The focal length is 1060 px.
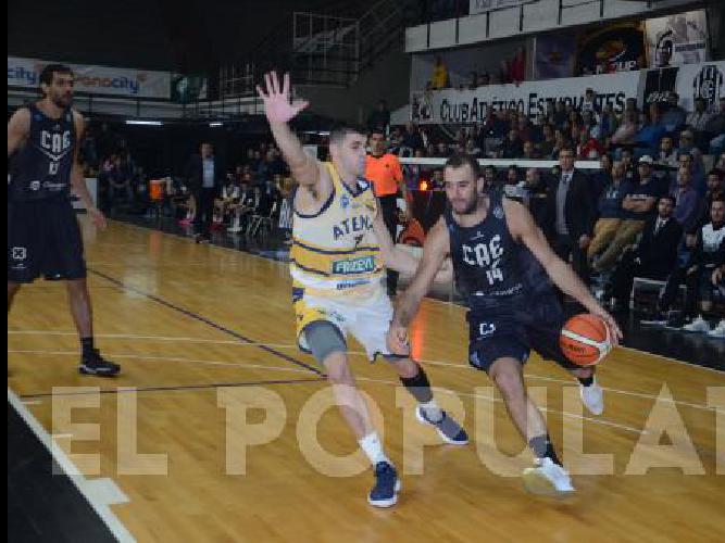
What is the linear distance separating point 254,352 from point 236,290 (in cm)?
388

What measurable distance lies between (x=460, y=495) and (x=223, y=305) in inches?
251

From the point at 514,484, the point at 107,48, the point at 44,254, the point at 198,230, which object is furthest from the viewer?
the point at 107,48

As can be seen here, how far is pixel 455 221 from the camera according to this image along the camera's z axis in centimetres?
476

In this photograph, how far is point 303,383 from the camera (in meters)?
6.95

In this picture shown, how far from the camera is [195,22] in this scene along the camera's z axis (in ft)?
97.1

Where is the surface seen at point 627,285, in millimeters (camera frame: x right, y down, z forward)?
(2592, 133, 10292)

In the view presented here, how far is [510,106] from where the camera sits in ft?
58.3

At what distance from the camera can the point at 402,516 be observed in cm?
437

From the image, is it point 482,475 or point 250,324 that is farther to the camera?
point 250,324

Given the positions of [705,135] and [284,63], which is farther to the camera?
[284,63]

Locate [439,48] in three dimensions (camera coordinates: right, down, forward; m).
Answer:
(1.58, -4.58, 21.79)

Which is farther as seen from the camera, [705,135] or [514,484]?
[705,135]

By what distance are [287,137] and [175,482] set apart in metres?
1.64

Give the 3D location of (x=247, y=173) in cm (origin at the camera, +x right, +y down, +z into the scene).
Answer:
(-226, -194, 2109)

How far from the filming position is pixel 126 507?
441cm

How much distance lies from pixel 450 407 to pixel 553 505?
1904mm

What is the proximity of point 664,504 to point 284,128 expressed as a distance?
2.28 meters

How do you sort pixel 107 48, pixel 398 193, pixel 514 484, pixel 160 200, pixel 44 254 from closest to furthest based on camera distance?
pixel 514 484, pixel 44 254, pixel 398 193, pixel 160 200, pixel 107 48

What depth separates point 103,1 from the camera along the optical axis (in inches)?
1167

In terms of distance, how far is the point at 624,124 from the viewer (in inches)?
538

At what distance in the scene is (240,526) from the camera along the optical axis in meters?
4.25

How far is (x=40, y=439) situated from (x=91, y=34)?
25.6 meters
